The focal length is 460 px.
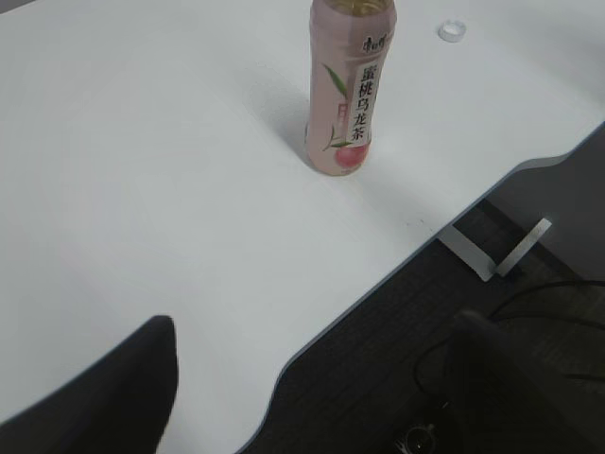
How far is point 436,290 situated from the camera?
3.964 feet

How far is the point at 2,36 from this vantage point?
553mm

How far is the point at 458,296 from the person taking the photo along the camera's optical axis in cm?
119.9

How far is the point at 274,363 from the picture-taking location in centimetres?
35.1

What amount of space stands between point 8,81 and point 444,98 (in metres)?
0.478

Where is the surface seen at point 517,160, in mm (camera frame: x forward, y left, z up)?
(466, -214, 51)

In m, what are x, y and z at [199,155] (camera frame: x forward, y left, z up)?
(0.462, 0.102, 0.056)

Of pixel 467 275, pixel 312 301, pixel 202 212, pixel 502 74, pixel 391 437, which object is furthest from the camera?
pixel 467 275

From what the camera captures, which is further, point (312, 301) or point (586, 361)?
point (586, 361)

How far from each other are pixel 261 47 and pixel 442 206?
0.288 meters

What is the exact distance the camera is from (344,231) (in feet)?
1.367

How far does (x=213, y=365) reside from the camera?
350 mm

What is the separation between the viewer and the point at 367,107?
386 mm

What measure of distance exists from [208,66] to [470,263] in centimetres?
95.6

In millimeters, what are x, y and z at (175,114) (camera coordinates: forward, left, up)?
(491, 134, 102)

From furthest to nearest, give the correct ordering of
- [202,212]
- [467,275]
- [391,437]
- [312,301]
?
[467,275]
[391,437]
[202,212]
[312,301]

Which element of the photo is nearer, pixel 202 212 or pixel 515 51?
pixel 202 212

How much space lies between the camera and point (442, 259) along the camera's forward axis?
1257 mm

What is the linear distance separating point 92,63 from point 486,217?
3.702 feet

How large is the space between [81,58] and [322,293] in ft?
1.290

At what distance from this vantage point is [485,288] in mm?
1213

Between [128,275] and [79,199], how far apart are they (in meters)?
0.097

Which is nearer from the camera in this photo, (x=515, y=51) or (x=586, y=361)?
(x=515, y=51)
